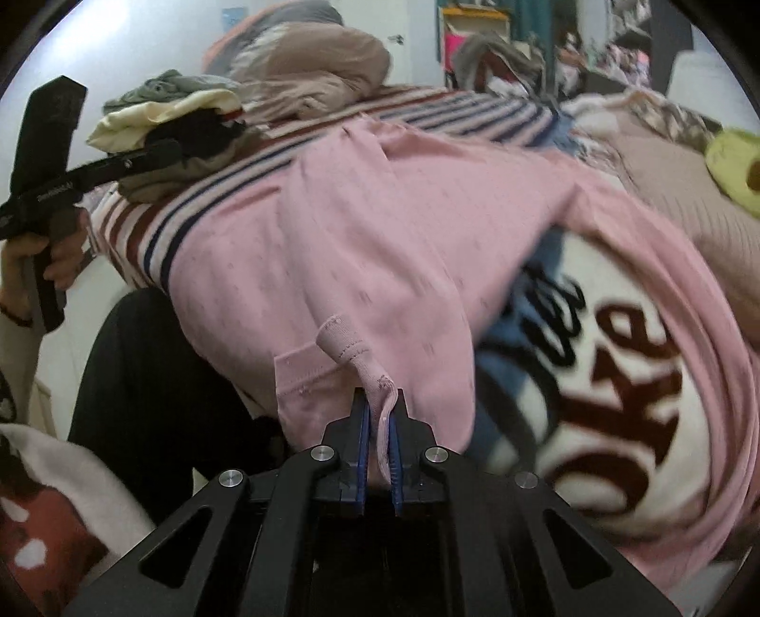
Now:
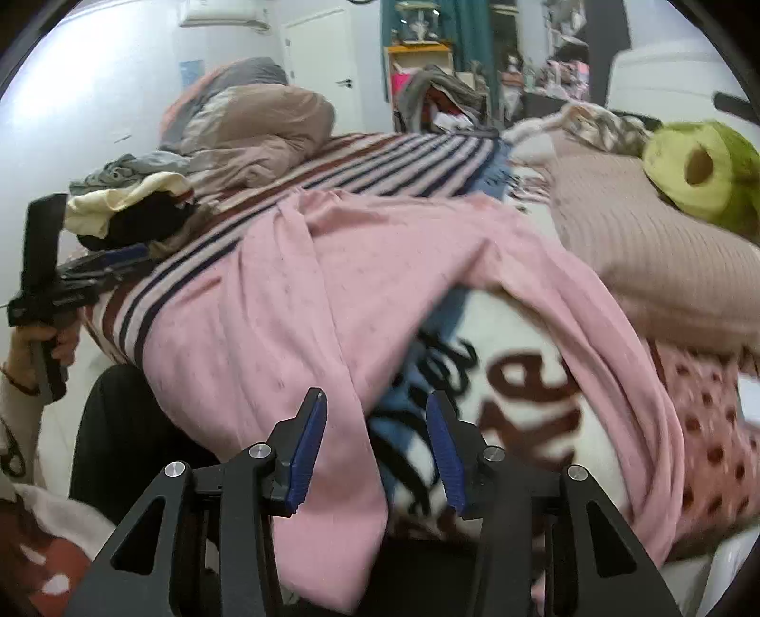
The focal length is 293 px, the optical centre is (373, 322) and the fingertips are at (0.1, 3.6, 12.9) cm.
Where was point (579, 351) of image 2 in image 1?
[679, 311]
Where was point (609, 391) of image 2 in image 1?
[705, 357]
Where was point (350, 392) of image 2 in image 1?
[458, 313]
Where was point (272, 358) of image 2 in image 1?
[352, 267]
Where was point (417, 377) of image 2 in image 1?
[528, 309]
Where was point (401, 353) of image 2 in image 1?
[512, 279]
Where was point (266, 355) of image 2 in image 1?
[343, 263]
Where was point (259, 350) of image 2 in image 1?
[333, 256]
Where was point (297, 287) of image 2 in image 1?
[376, 199]
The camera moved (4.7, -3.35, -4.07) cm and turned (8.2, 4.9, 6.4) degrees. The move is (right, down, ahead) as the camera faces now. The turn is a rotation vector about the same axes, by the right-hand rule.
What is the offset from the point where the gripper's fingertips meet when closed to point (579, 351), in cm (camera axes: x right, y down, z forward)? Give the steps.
In image 1: (679, 311)
Lens distortion: too large to triangulate
Estimated depth ≈ 17.5 cm
Right of the camera ≈ 15.1 cm
Down from the camera ≈ 2.1 cm
Offset = (right, down, depth) - fingertips = (15.1, 2.1, 17.5) - (0.1, 3.6, 12.9) = (15.0, -1.5, 4.6) cm
Would the fingertips close on that exact spot? no
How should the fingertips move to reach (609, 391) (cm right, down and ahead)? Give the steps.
In image 1: (705, 357)
Lens distortion: too large to triangulate
Estimated depth ≈ 14.6 cm
Right of the camera ≈ 16.0 cm
Down from the camera ≈ 4.7 cm
Offset = (right, down, depth) - fingertips = (16.0, 4.7, 14.6) - (0.1, 3.6, 12.9) = (15.9, 1.1, 1.7) cm
Would the fingertips close on that exact spot? no
